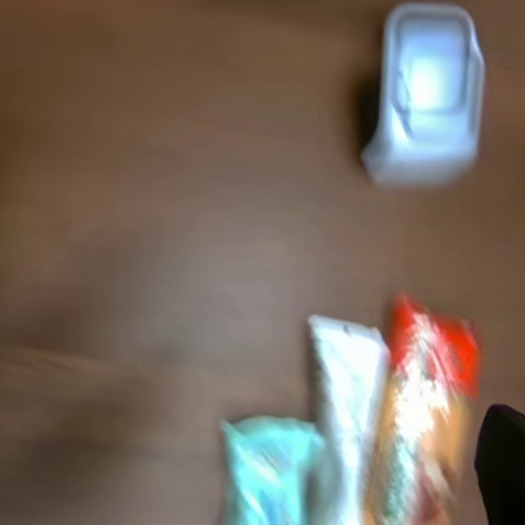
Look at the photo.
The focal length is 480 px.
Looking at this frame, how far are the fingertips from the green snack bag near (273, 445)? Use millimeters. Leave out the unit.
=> 331
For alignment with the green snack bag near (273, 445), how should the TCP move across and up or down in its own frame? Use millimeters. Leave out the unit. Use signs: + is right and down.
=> [46, 242]
